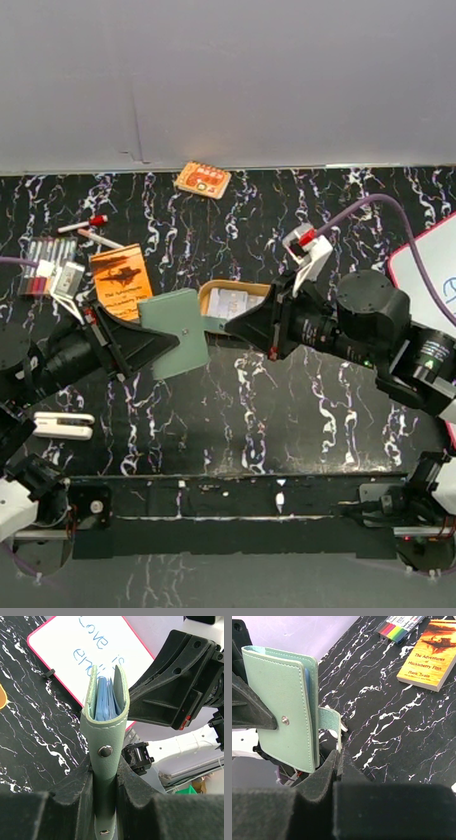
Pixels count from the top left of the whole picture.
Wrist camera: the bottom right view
### So how far away from us is the closed cover at column 283, row 705 in this picture in centimetres?
16.6

### Of the surface at column 275, row 715 and the surface at column 419, row 707, which lies nearer to the camera?
surface at column 275, row 715

### Tell me how far it is between the surface at column 275, row 715 and the closed cover at column 283, row 705. Measure in centimetres.
1.9

### Work out how far the surface at column 399, row 654 is from the camera's viewpoint. Measure in centimetres.
53.8

### Between the surface at column 358, row 661 and the surface at column 249, row 678, what's closest to the camera?
surface at column 249, row 678

### Camera distance of the surface at column 266, row 750 in centimetres?
21.3

### How far does the camera sit from the surface at column 401, row 664 in centimetres?
52.1

